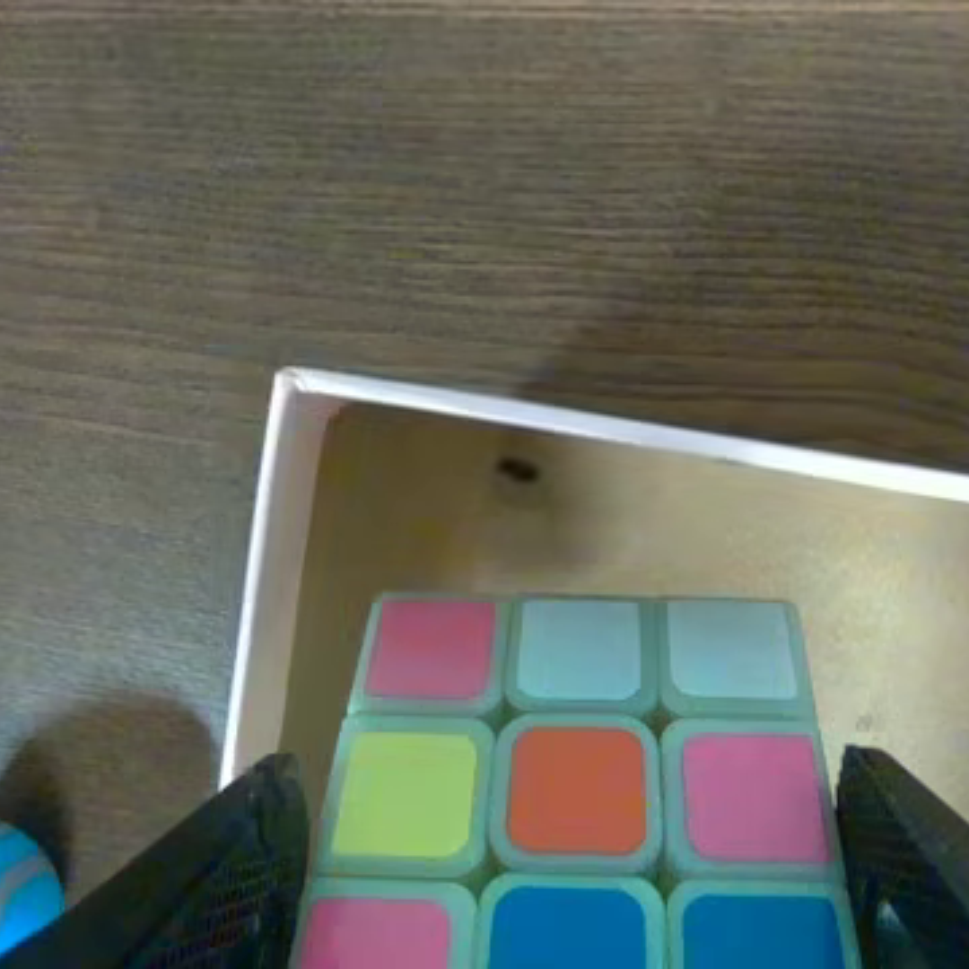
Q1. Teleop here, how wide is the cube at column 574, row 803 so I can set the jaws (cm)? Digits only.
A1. 1.7

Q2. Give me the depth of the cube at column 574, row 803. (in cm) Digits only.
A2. 8.8

